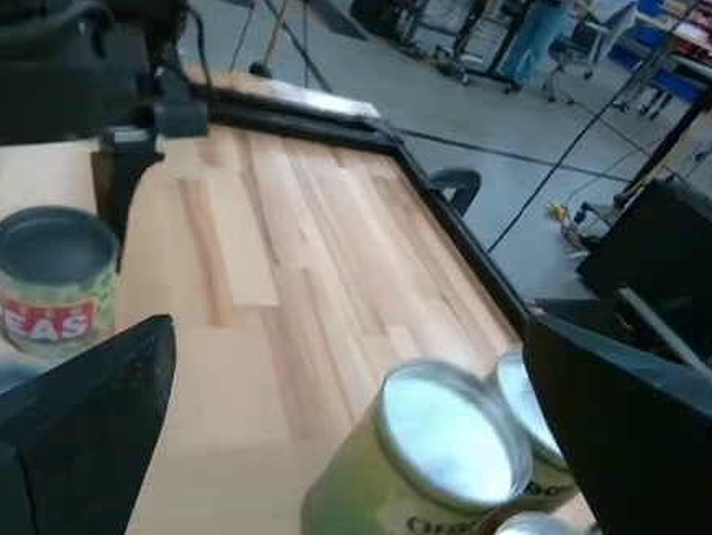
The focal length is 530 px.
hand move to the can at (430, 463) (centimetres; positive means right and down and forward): (4, 9, 6)
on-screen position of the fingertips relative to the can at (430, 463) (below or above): above
